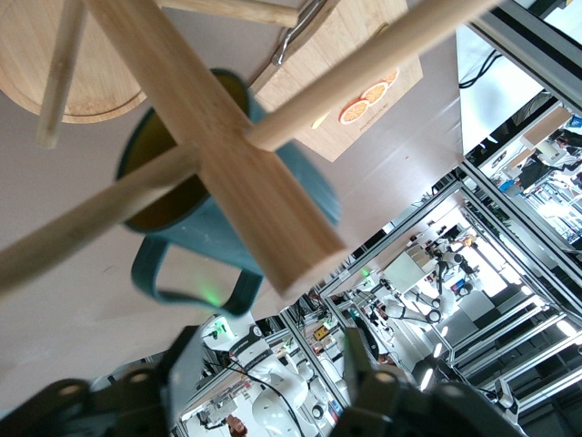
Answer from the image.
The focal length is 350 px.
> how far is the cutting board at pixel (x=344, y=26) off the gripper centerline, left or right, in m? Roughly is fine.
right 0.07m
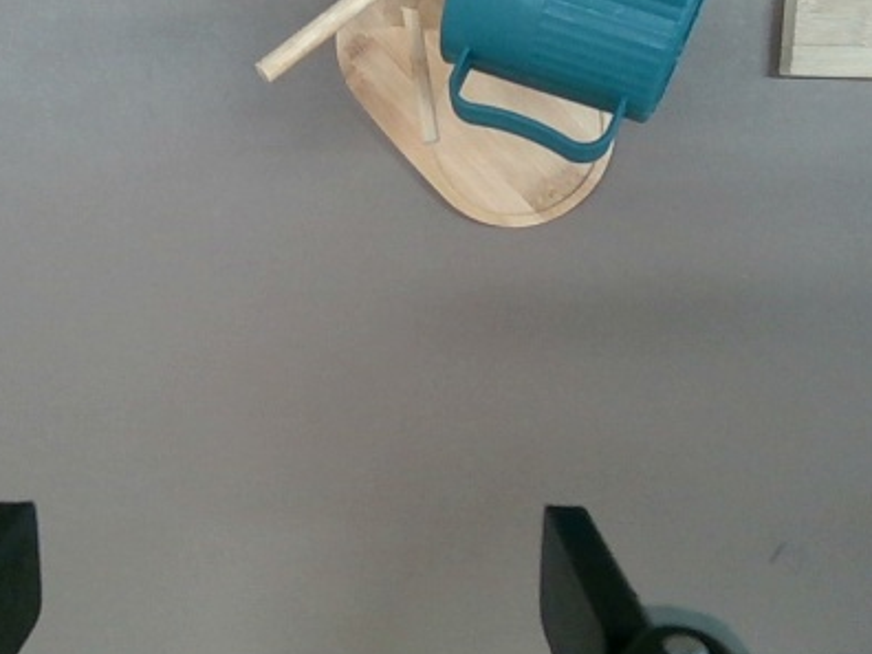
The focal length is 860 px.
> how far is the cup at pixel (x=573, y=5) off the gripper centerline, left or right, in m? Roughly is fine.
right 0.10m
